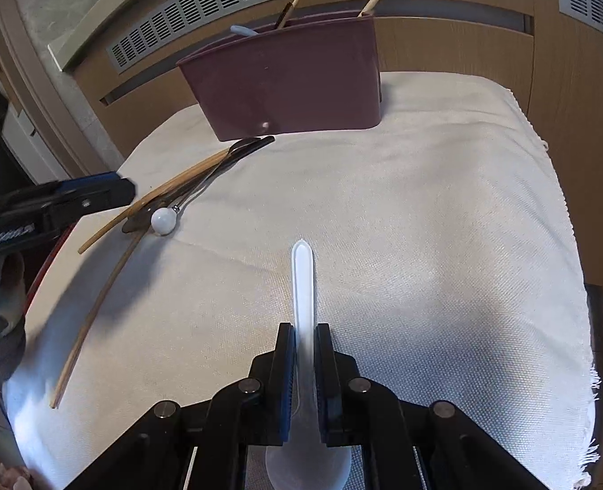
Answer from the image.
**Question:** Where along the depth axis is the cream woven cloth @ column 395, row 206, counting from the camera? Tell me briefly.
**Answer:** Estimated at 161 mm.

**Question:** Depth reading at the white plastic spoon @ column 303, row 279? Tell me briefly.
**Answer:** Somewhere near 147 mm.

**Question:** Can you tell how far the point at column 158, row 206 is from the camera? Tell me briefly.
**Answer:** It's roughly 227 mm from the lens.

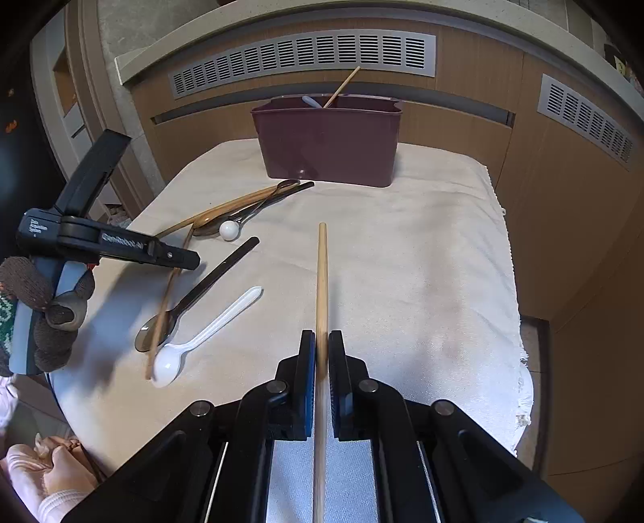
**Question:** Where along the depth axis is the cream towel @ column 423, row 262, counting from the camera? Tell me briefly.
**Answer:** Estimated at 215 mm.

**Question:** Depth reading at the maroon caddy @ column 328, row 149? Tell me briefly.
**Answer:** Somewhere near 278 mm.

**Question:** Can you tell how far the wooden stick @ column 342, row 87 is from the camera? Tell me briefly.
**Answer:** It's roughly 266 mm from the lens.

